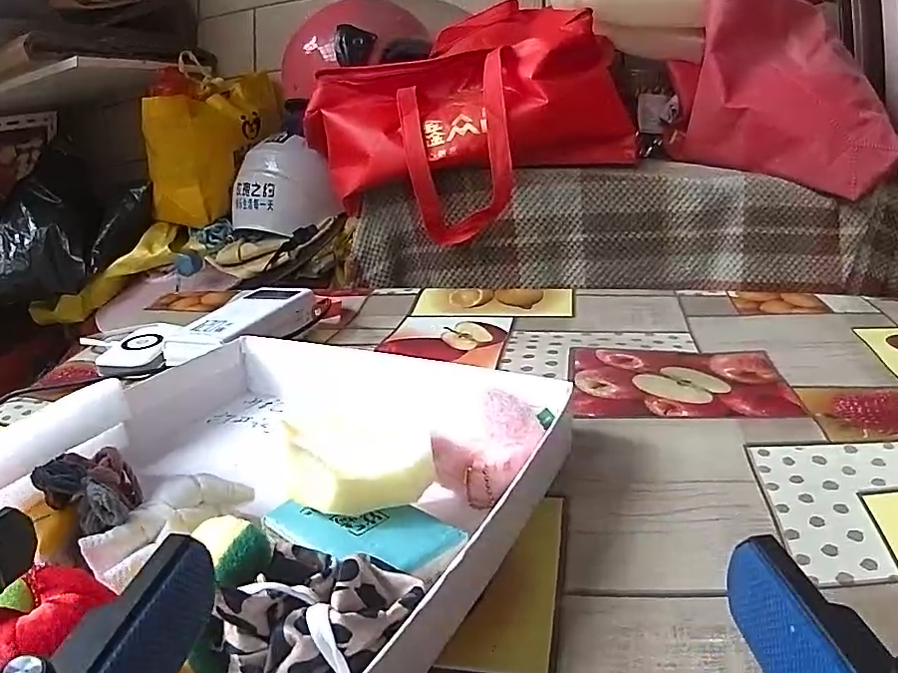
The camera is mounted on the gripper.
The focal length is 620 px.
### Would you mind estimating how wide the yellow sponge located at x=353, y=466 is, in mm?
56 mm

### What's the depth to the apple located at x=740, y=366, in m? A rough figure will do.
0.44 m

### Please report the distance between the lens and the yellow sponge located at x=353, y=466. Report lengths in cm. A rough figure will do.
23 cm

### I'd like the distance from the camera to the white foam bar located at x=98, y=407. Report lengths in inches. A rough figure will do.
9 in

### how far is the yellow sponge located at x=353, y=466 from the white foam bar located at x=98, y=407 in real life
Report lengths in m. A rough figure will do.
0.12 m

